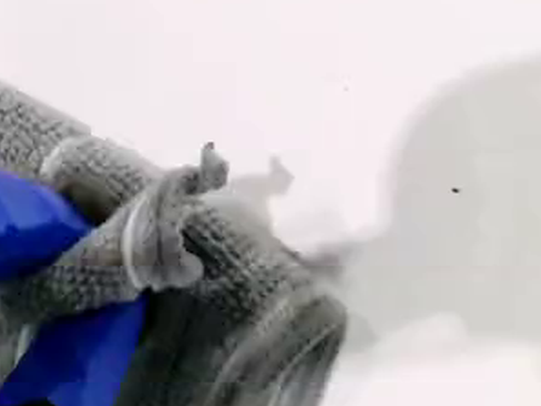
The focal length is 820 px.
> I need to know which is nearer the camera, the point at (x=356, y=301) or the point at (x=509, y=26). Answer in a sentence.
Between the point at (x=509, y=26) and the point at (x=356, y=301), the nearer to the camera turns out to be the point at (x=509, y=26).
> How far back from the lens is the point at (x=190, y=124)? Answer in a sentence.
From the viewpoint of this photo, the point at (x=190, y=124) is 6.3 inches away.
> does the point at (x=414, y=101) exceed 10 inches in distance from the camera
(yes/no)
No
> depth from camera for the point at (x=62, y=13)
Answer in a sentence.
From the look of it, the point at (x=62, y=13) is 6.3 inches from the camera.
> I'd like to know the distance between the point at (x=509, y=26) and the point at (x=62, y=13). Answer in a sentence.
The direct distance between the point at (x=509, y=26) and the point at (x=62, y=13) works out to 3.2 inches.
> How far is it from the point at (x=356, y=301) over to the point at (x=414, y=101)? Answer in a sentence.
The Euclidean distance from the point at (x=356, y=301) to the point at (x=414, y=101) measures 1.7 inches.
